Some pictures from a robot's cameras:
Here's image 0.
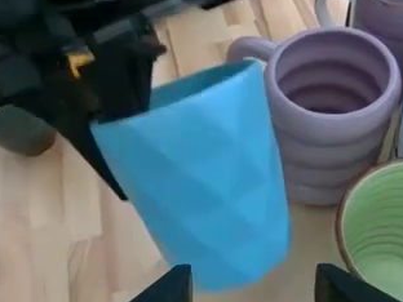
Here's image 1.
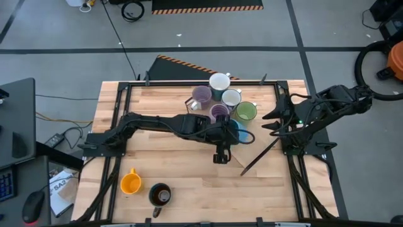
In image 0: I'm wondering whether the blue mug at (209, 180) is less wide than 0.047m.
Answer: no
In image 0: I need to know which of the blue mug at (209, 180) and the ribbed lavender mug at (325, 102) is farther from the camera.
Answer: the ribbed lavender mug
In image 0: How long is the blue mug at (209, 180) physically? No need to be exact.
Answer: ~0.12m
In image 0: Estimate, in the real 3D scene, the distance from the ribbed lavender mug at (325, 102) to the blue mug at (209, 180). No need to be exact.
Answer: ~0.16m
